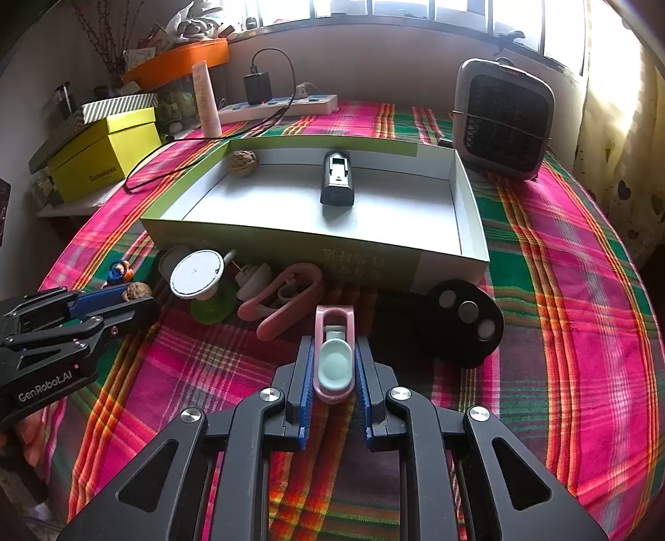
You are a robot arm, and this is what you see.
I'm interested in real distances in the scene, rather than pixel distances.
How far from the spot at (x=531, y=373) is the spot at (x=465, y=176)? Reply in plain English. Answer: Straight-line distance, the spot at (x=465, y=176) to the spot at (x=531, y=373): 146 mm.
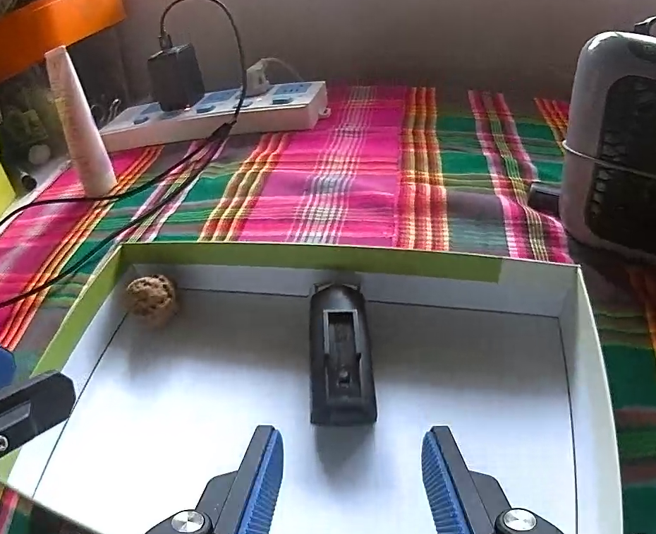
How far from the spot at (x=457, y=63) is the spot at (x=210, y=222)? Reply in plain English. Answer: Straight-line distance, the spot at (x=210, y=222) to the spot at (x=457, y=63): 382 mm.
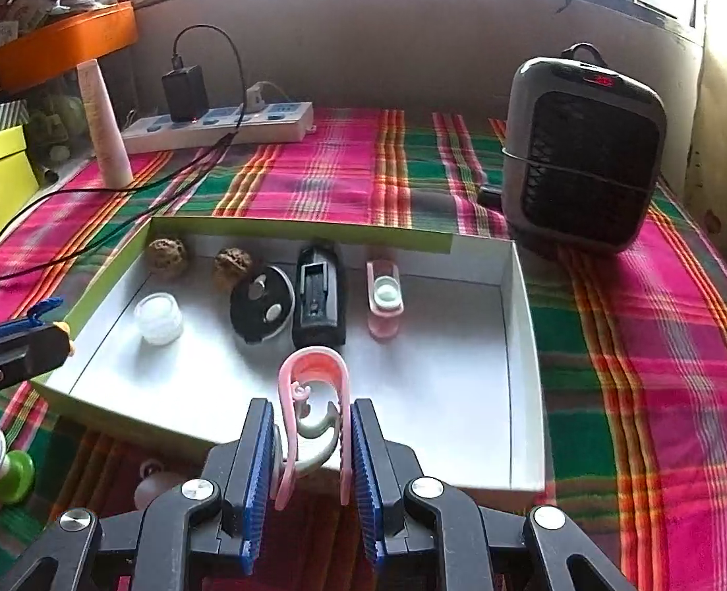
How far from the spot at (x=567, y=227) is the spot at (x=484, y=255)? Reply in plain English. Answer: Straight-line distance, the spot at (x=484, y=255) to the spot at (x=567, y=227): 86 mm.
